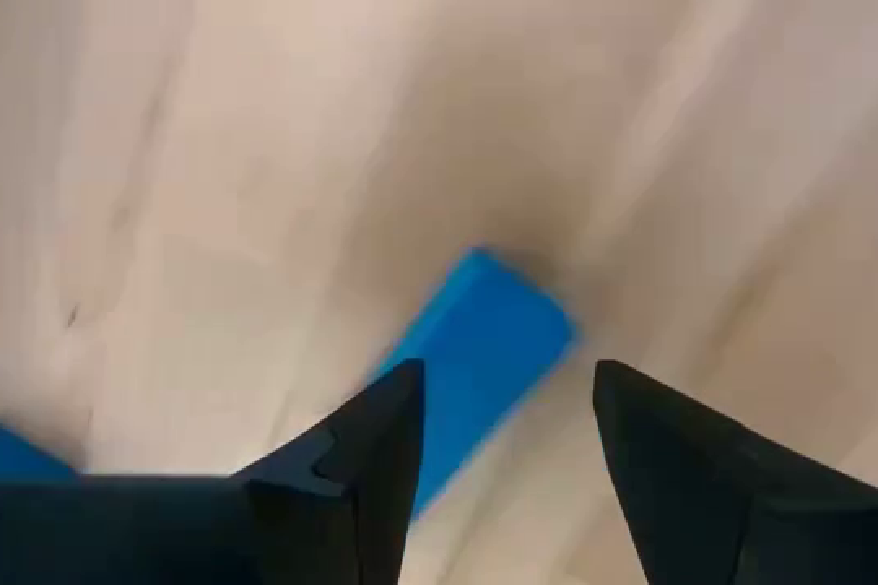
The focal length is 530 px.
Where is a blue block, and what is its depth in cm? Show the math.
Position in the image: (470, 366)
Edges: (404, 334), (500, 422)
Span in the image = sqrt((500 - 404)^2 + (422 - 334)^2) = 130 px
Real span: about 3.1 cm
Distance = focal length * real span / span in the image = 530 * 3.1 / 130 = 12.6 cm
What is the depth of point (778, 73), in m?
0.11
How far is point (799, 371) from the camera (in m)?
0.13
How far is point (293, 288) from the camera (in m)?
0.13
